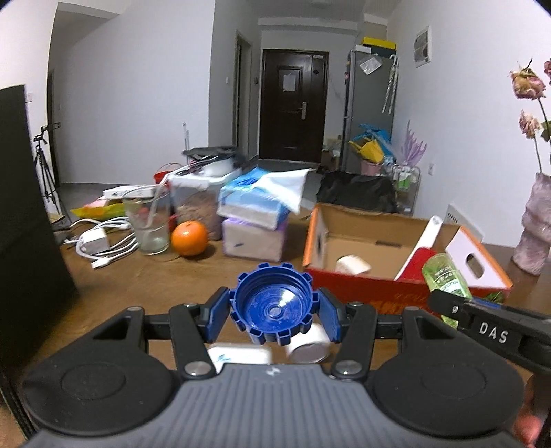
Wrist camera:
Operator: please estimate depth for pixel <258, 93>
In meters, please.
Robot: 4.188 m
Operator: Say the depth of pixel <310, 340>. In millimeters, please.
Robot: 241 mm
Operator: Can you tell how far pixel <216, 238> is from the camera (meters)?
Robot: 0.496 m
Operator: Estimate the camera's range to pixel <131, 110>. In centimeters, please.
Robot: 248.3 cm
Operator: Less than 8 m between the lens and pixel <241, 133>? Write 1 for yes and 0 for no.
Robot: 1
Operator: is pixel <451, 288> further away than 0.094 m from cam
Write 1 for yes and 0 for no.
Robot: 1
